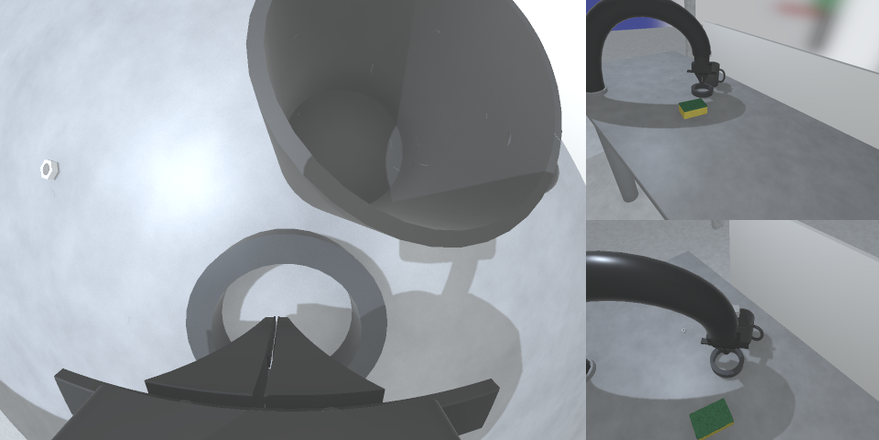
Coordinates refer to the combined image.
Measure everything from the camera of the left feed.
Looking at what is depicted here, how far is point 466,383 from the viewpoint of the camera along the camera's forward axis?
16.1 cm

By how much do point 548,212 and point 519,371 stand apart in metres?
0.138

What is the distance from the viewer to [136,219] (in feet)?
0.493

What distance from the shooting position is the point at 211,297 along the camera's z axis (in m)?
0.129

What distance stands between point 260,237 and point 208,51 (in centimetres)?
11.6

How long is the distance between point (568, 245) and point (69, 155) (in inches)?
15.37

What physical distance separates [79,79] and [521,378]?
43.2cm

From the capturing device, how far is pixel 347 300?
0.154m

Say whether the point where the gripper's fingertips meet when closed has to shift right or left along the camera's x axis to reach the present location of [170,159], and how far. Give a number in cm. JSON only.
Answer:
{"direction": "left", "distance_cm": 6.3}

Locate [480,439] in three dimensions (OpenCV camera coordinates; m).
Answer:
(0.180, 0.211, 0.168)

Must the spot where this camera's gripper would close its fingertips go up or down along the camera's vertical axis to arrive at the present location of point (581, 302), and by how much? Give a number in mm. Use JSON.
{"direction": "down", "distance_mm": 33}

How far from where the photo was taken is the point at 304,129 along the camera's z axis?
14.3cm

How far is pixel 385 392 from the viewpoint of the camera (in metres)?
0.160

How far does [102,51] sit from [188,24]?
0.068 metres

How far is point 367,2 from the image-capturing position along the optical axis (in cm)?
6.5

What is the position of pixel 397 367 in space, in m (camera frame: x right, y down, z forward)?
(0.069, 0.097, 0.158)

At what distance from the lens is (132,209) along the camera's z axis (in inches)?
5.90

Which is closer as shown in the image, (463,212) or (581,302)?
(463,212)

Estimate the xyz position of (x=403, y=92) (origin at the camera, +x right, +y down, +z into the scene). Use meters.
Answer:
(0.052, -0.060, 0.115)

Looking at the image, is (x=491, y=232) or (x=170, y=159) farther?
(x=170, y=159)

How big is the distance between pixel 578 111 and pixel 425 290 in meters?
0.500

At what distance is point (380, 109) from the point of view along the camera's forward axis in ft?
0.468

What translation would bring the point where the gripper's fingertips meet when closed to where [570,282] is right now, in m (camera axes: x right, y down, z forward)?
(0.253, 0.009, 0.033)

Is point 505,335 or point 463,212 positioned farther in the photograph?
point 505,335

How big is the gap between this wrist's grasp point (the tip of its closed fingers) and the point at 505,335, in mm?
178
